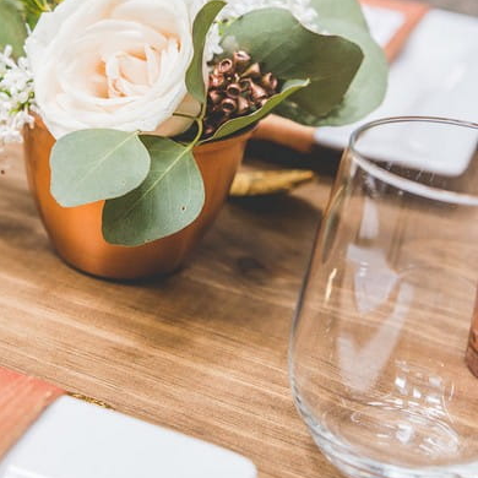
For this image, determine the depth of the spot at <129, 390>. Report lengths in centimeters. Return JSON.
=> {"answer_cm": 73.5}
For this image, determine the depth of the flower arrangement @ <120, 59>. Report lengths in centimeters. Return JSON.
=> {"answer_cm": 76.0}
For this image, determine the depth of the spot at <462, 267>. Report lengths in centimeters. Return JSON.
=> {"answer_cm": 64.2}
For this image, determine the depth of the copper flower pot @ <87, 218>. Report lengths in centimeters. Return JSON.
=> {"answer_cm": 79.6}
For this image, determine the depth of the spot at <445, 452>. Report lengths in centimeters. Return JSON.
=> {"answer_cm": 67.9}
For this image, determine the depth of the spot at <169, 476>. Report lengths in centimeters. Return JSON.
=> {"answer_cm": 65.4}
